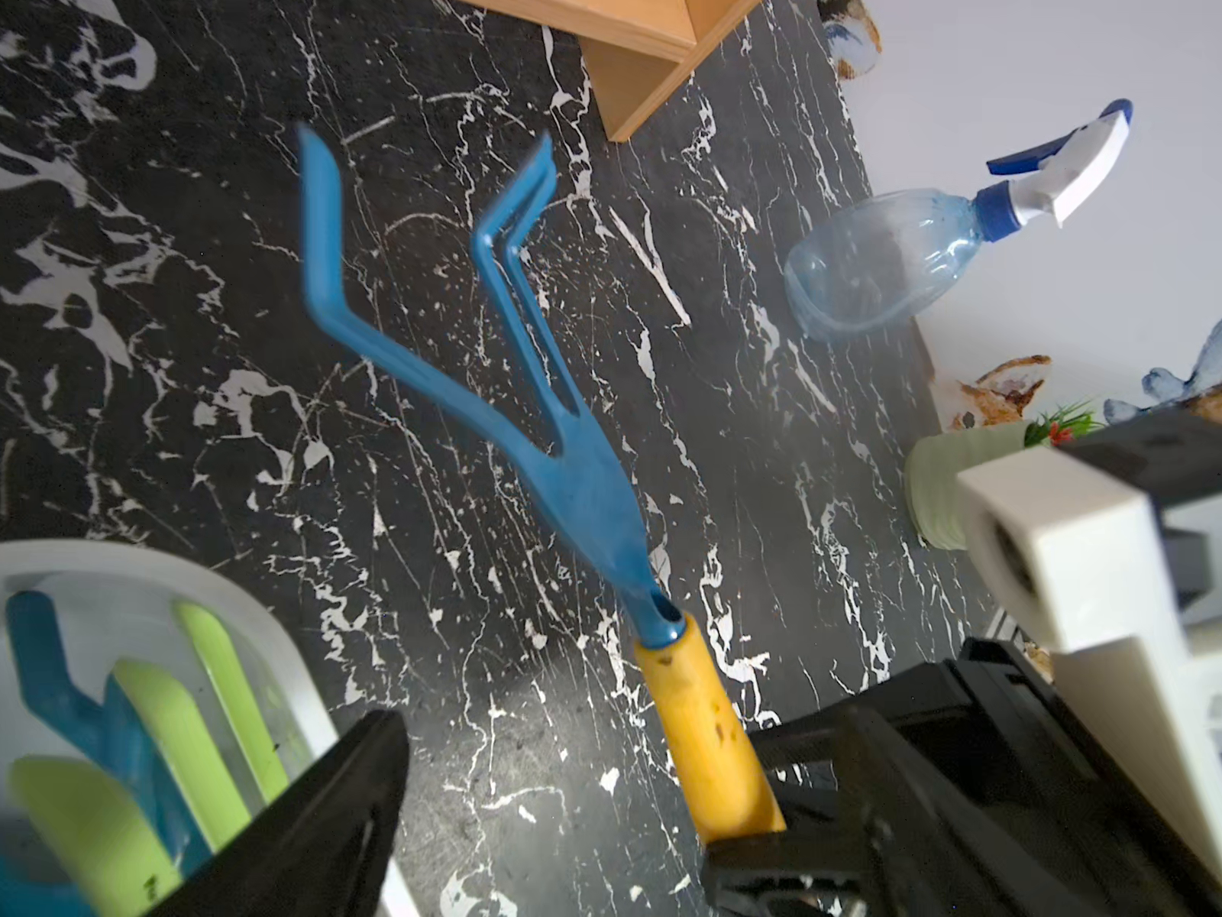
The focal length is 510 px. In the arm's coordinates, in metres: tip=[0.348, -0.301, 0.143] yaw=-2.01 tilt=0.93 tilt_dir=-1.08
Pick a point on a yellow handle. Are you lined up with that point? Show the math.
Yellow handle: at (719, 769)
Going straight down, the gripper lands at: (411, 654)
Offset right in the image ≈ 0.051 m
Offset up in the image ≈ -0.021 m
Image right, in the arm's axes = (cos(yaw), sin(yaw)) = (cos(-2.01), sin(-2.01)) = (-0.425, -0.905)
Image up, in the arm's axes = (-sin(yaw), cos(yaw)) = (0.905, -0.425)
Move = offset right × image right + offset up × image up = 0.051 × (-0.425, -0.905) + (-0.021) × (0.905, -0.425) = (-0.041, -0.037) m
Goal = tip + move = (0.348, -0.301) + (-0.041, -0.037) = (0.307, -0.338) m
Distance to move = √((-0.041)² + (-0.037)²) = 0.055 m
Lined up (within 0.02 m)? 0.055 ≥ 0.02, so no
